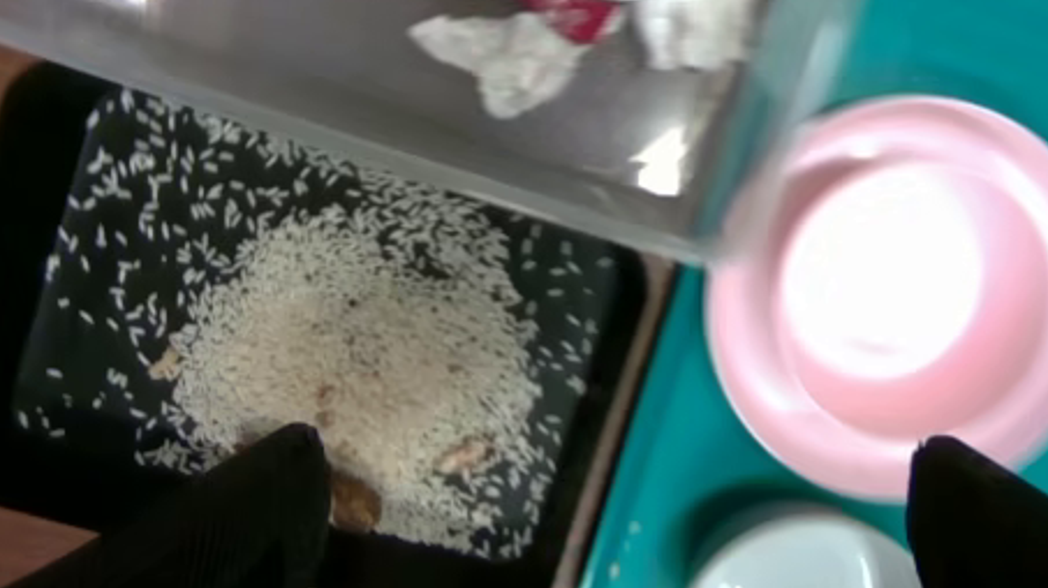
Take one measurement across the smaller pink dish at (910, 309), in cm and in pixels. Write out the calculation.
Actual size ≈ 18.4 cm
Edge pixels: (805, 475), (1032, 134)
Size in pixels = √((1032 − 805)² + (475 − 134)²) = 410 px
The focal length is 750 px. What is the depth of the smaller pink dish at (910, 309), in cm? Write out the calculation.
Depth = focal length × actual size ÷ size in pixels = 750 × 18.4 ÷ 410 = 33.7 cm
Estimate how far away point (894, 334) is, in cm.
33.1
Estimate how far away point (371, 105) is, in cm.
32.9
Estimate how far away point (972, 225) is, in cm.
31.4
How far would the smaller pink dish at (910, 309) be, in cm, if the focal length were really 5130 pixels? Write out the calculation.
Depth = focal length × actual size ÷ size in pixels = 5130 × 18.4 ÷ 410 = 230.2 cm
